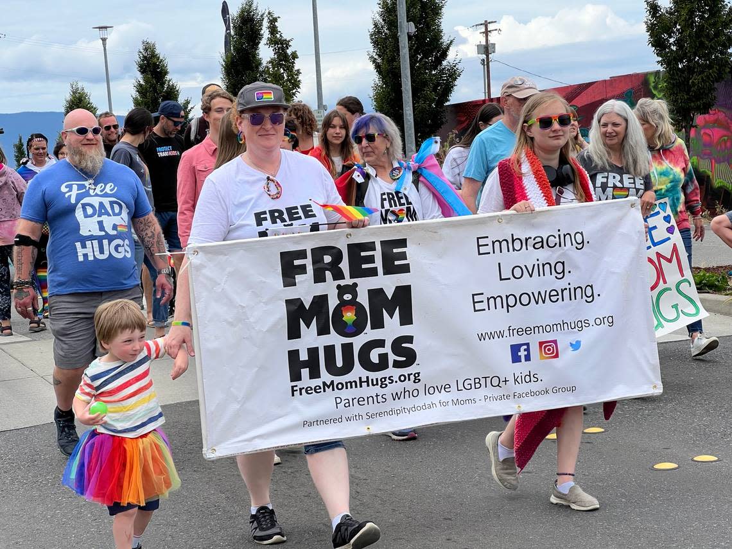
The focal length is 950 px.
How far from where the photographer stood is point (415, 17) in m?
33.0

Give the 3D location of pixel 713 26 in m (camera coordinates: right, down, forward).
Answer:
(6.44, -4.60, 17.64)

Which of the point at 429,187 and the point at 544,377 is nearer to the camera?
the point at 544,377

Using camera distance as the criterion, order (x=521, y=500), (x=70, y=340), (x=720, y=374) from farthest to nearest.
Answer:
(x=720, y=374) > (x=70, y=340) > (x=521, y=500)

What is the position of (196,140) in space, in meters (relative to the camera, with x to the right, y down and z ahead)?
(-1.47, -1.16, 8.23)

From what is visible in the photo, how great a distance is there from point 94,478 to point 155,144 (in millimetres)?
5931

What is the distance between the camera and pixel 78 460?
3.96m

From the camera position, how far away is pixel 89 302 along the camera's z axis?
566cm

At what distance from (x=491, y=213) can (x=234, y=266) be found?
1.23 metres

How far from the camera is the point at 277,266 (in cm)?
407

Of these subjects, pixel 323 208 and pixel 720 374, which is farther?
pixel 720 374

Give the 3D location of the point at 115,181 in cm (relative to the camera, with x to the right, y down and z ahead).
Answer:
(-150, -56, 573)

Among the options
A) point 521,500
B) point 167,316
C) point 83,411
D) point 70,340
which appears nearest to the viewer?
point 83,411

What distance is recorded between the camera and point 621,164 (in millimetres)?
6359

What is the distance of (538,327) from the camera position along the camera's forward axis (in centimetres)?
441

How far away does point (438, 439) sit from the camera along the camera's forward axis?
594 cm

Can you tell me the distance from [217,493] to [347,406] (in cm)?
136

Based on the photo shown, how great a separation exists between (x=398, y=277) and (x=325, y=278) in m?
0.34

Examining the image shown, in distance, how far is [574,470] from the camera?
15.4 feet

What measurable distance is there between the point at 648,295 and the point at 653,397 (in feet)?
7.74

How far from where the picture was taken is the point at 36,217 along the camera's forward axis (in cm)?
562

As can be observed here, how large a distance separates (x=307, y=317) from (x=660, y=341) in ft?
16.7

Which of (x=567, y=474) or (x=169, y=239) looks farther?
(x=169, y=239)
